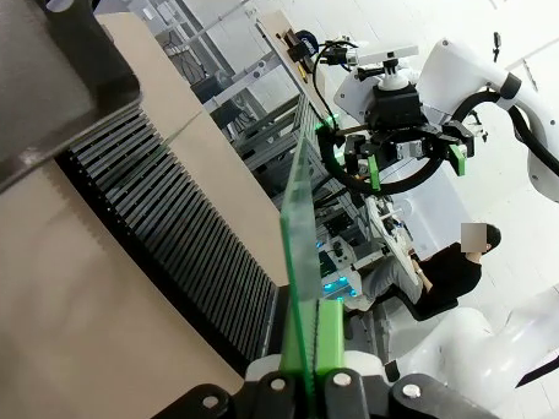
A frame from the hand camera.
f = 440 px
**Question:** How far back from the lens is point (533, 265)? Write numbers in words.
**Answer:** three hundred sixteen centimetres

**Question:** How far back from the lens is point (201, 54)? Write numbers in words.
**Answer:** three hundred sixty-two centimetres

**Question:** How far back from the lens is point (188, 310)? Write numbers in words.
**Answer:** forty-seven centimetres

